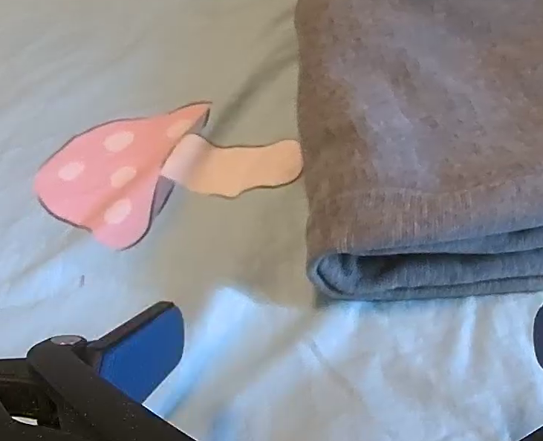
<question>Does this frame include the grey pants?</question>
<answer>Yes</answer>
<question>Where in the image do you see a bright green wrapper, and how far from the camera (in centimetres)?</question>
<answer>I don't see the bright green wrapper anywhere in the frame.</answer>
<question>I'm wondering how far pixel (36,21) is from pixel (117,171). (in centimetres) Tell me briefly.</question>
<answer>~22 cm</answer>
